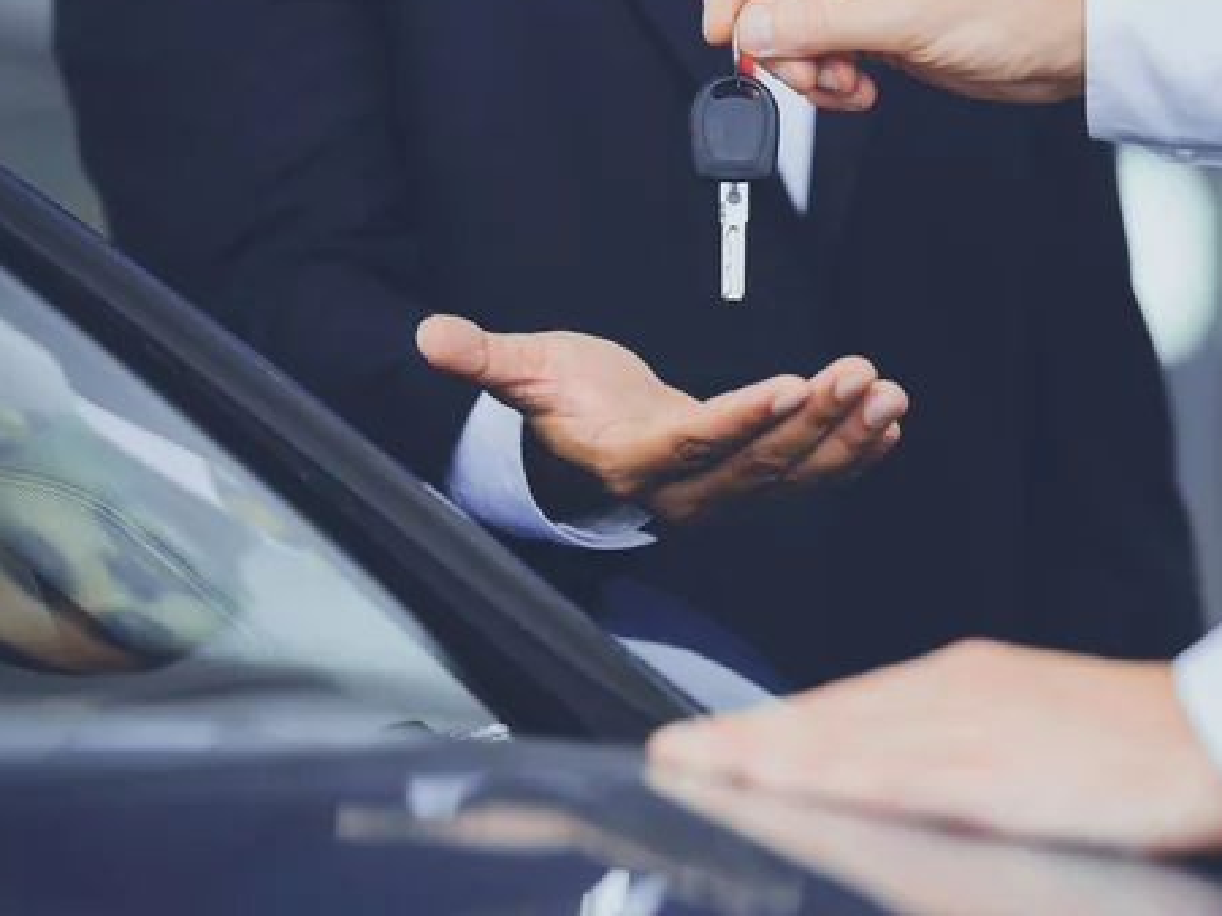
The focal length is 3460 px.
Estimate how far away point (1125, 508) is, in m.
1.32
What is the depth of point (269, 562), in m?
0.84
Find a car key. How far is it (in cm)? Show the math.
Position in the image: (735, 163)
Opposite edges: (732, 302), (738, 63)
Span in pixels = √((738 − 732)² + (302 − 63)²) = 239 px
True span ≈ 8.2 cm
Distance = focal length × true span / span in pixels = 3460 × 8.2 / 239 = 118.7 cm
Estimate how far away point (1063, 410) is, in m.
1.33
